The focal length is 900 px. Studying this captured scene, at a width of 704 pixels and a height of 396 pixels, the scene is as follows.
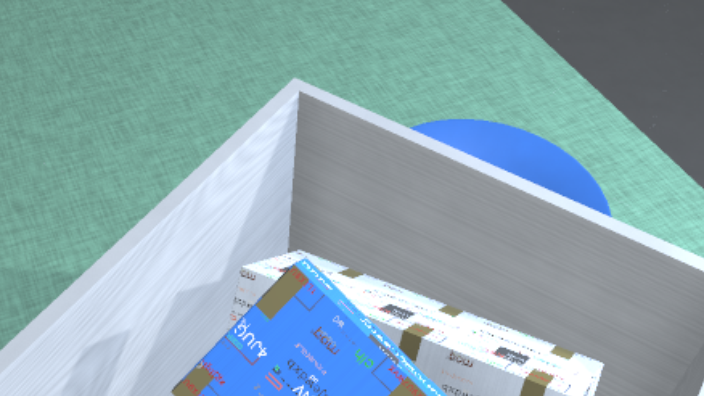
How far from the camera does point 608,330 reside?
1.862 ft

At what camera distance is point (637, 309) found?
545mm

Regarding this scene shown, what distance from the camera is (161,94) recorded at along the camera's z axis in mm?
905

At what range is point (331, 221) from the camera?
643mm

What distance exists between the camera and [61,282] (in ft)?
2.381
